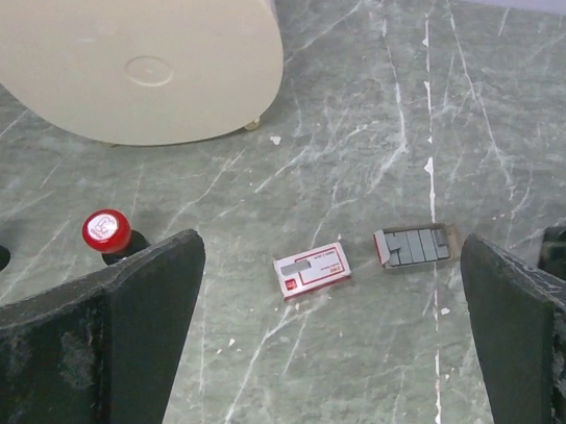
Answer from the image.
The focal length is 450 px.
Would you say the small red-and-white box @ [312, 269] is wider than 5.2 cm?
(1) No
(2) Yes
(1)
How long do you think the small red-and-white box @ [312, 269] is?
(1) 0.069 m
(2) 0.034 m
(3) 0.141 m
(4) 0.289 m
(1)
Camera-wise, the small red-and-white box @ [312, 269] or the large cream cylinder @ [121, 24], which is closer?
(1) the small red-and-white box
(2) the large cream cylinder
(2)
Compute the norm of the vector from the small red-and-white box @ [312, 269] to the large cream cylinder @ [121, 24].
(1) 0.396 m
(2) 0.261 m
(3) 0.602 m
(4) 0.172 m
(2)
